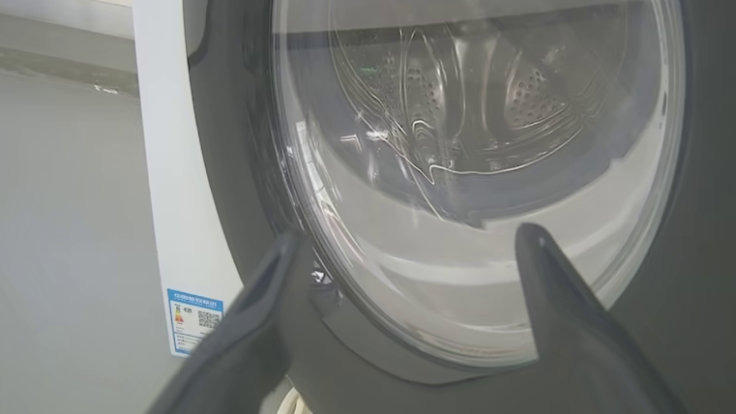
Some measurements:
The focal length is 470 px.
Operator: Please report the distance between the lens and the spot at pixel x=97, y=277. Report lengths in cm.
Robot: 77.7
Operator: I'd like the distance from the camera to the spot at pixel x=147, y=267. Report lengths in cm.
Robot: 79.9
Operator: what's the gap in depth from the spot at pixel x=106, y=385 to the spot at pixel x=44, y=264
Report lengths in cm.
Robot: 16.3
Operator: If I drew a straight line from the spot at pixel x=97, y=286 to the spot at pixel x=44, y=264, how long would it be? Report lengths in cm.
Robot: 10.2
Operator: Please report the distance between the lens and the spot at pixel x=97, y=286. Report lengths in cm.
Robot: 76.0
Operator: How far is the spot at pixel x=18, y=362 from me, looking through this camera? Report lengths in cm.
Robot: 63.8
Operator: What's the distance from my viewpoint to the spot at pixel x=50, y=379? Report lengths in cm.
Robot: 62.3
